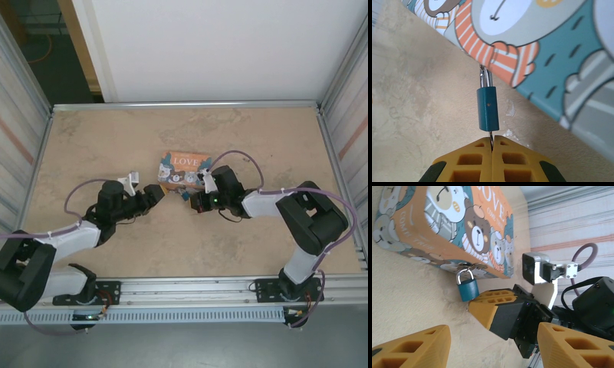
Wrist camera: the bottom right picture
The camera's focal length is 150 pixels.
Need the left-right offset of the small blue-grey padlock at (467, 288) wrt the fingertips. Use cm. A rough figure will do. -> 3 cm left
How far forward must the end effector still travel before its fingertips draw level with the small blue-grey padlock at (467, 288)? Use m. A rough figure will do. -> 0.09 m
